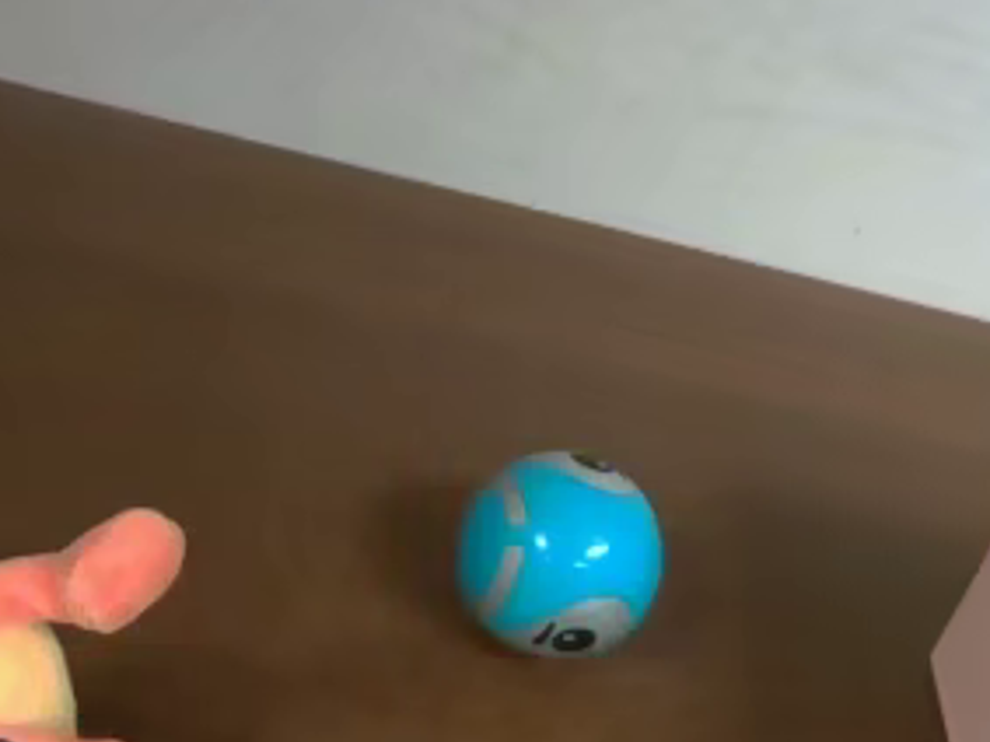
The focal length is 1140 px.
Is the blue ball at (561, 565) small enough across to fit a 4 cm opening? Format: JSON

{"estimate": false}

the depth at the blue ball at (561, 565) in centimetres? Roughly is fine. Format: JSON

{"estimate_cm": 31}

